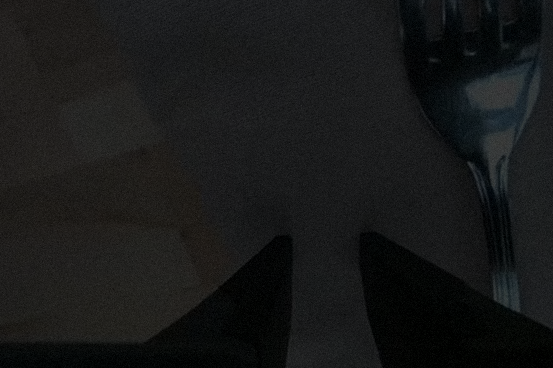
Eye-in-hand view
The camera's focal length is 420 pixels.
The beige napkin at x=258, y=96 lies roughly 1.7 inches from the fingertips.
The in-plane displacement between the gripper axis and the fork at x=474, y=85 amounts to 1.2 inches right and 1.7 inches up.
